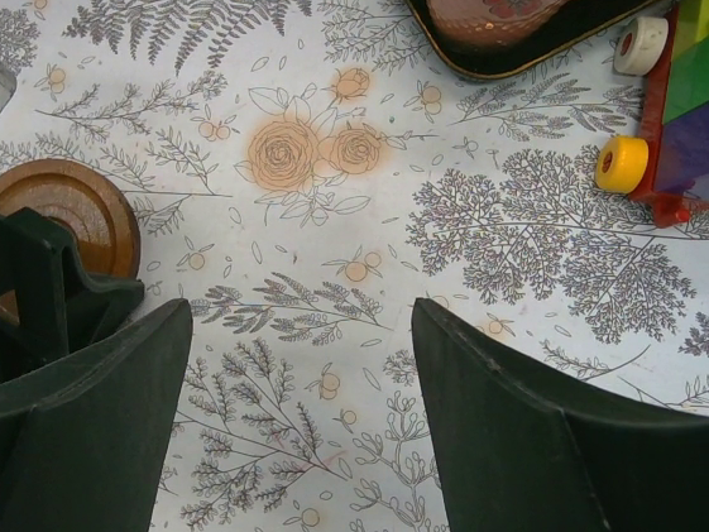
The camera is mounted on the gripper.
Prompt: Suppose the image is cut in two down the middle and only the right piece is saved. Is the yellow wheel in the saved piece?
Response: Yes

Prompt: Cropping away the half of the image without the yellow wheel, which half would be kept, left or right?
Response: Right

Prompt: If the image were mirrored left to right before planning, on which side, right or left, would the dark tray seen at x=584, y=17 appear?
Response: Left

